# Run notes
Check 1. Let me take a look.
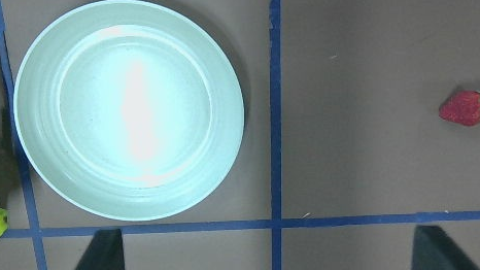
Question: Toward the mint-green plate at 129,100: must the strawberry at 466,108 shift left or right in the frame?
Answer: left

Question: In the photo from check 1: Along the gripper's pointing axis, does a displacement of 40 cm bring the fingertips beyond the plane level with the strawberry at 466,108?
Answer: Yes

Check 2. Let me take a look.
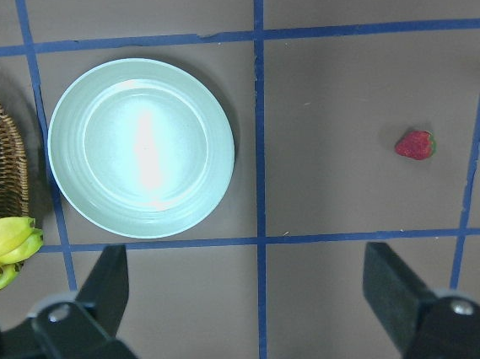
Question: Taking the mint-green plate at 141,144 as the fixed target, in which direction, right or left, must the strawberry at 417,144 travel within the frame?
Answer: left

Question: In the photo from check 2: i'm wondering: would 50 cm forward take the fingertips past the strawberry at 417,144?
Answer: Yes

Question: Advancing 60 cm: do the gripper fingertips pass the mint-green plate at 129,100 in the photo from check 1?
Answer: Yes

